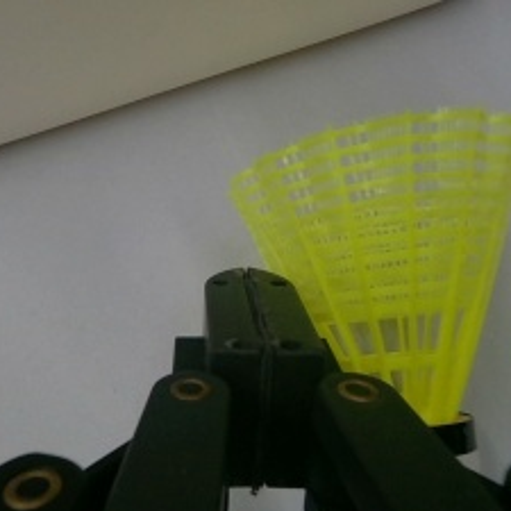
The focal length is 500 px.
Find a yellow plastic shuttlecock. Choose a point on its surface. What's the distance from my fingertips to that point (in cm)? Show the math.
Where the fingertips would meet: at (233, 301), depth: about 11.2 cm
Yellow plastic shuttlecock: at (373, 205), depth: about 10.0 cm
Ahead = object depth - fingertip depth = 10.0 - 11.2 = -1.2 cm
Right of the fingertips: about 2.7 cm
Down from the fingertips: about -2.0 cm
Distance = sqrt(ahead^2 + right^2 + down^2) = sqrt((-1.2)^2 + 2.7^2 + (-2.0)^2) = 3.6 cm
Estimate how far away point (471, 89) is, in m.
0.16
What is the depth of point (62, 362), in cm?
13.8
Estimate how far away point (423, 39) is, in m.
0.17
